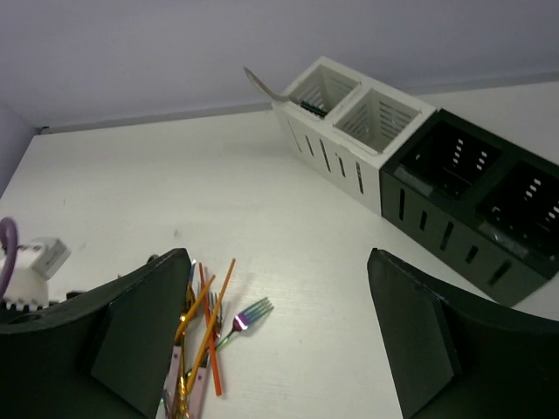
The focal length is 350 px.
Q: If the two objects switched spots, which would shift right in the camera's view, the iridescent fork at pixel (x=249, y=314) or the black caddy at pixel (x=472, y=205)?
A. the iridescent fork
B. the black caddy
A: A
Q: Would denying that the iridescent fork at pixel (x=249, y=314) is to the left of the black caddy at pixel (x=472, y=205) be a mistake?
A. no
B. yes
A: B
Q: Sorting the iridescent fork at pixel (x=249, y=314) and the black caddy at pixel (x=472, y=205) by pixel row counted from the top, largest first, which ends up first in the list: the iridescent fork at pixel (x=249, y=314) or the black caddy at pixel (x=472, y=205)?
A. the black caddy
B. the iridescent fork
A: B
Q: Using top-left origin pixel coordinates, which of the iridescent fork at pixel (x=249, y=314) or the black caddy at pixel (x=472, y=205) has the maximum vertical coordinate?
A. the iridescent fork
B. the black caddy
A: A
